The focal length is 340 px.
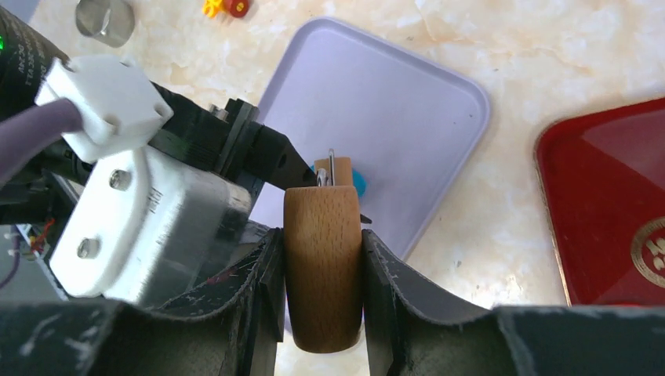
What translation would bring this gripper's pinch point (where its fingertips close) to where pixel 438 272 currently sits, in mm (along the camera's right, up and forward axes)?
(104, -57, 170)

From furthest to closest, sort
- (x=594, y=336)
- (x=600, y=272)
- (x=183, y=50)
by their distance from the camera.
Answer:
(x=183, y=50), (x=600, y=272), (x=594, y=336)

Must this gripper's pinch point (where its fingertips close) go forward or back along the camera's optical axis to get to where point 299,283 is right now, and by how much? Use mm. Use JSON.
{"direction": "back", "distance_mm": 25}

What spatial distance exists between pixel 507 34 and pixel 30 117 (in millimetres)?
345

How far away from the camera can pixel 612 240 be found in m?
0.270

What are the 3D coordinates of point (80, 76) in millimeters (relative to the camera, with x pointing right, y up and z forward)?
(-56, 25, 75)

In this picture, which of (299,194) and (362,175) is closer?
(299,194)

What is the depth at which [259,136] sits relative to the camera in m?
0.144

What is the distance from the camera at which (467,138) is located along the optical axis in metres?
0.312

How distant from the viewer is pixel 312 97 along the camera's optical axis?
14.45 inches

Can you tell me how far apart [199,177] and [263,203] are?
30.2 centimetres

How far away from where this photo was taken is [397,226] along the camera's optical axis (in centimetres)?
33.3

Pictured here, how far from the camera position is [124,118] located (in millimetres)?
77

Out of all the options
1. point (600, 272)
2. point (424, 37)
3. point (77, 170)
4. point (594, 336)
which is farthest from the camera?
point (424, 37)

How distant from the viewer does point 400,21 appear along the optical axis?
338mm

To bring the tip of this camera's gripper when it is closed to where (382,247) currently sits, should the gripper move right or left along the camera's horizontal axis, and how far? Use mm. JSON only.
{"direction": "right", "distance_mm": 21}

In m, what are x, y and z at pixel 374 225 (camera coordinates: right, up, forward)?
(0.042, -0.036, 0.341)

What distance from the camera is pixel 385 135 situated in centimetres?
33.8

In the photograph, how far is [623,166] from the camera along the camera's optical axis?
0.882 ft

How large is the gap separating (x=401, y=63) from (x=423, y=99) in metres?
0.043

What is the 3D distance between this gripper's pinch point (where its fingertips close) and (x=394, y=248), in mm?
199

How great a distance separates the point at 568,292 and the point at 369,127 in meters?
0.223

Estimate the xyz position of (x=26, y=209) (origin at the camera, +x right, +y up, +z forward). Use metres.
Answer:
(-0.433, -0.027, 0.473)

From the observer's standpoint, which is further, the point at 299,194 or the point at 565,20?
the point at 565,20

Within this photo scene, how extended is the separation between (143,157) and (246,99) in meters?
0.334

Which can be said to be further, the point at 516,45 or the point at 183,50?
the point at 183,50

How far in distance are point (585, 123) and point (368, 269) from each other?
264 millimetres
